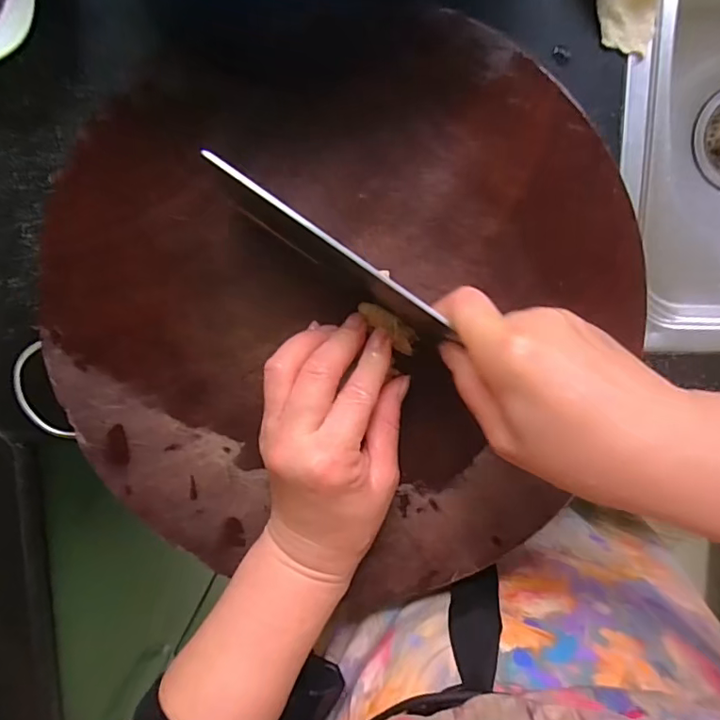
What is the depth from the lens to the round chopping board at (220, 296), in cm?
32.0
